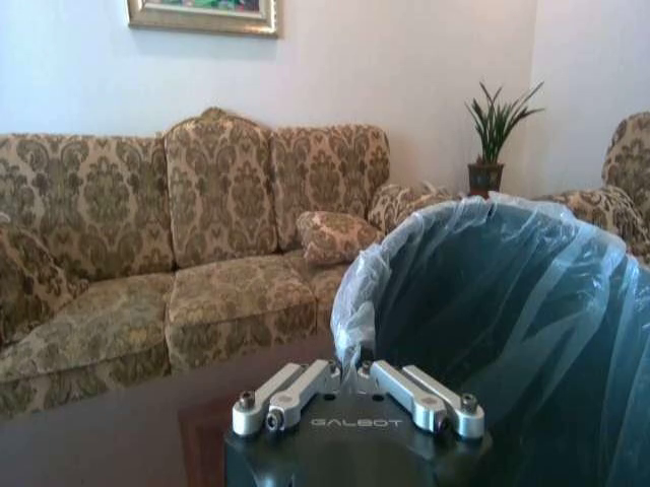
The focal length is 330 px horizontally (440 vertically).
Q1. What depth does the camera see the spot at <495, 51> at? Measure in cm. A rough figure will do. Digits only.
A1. 264

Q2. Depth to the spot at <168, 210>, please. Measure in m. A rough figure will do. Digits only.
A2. 1.67

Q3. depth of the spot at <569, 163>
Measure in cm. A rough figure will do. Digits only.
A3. 263

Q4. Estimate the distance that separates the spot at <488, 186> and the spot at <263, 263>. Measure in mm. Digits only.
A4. 1744

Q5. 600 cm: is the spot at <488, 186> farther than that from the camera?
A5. Nope.

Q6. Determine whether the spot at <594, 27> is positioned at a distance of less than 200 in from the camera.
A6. Yep.

